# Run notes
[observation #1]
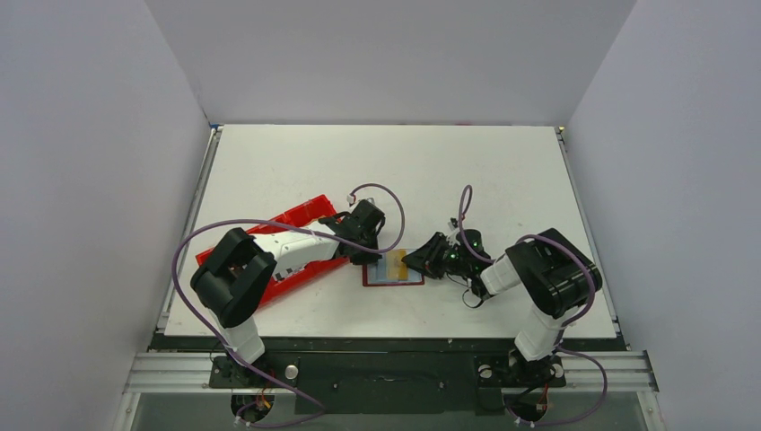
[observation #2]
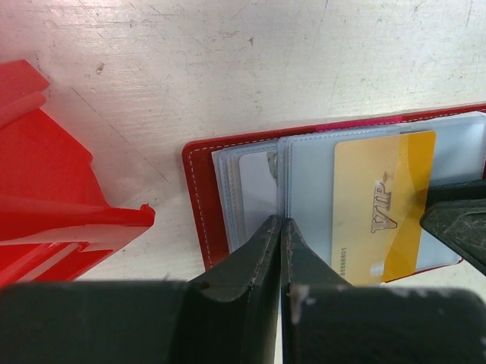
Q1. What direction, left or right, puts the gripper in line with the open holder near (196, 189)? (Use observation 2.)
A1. I'm going with left.

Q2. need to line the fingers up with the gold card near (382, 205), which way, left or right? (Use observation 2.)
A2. Right, judging by the image.

